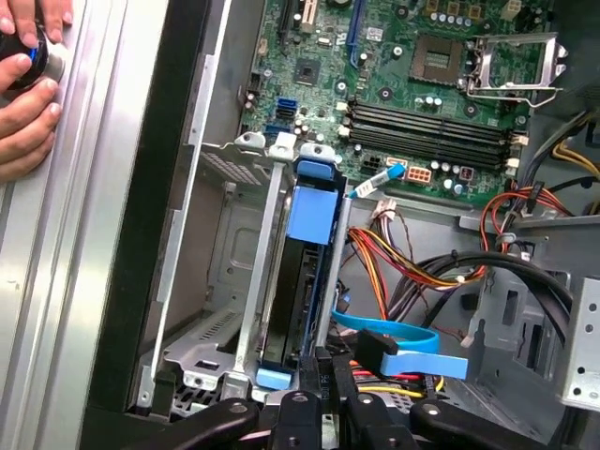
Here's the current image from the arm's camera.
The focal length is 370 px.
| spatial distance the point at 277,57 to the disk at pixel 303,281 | 22.8 cm. |
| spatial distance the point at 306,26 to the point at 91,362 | 36.5 cm. |
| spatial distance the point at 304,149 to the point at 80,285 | 28.6 cm. |
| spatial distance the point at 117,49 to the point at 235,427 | 37.6 cm. |
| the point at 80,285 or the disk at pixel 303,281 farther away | The point at 80,285. |
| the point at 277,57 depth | 32.7 cm. |
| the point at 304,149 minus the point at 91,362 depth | -16.7 cm. |
